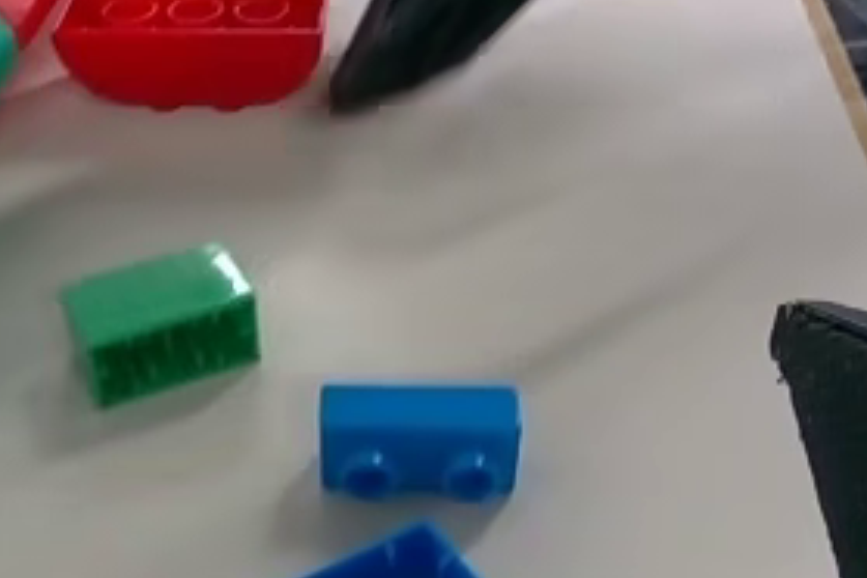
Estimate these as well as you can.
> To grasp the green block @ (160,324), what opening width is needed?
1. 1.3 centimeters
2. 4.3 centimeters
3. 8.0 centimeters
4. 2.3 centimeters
4
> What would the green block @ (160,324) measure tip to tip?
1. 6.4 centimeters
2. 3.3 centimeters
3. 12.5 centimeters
2
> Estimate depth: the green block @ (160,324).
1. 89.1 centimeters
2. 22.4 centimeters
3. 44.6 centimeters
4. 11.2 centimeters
2
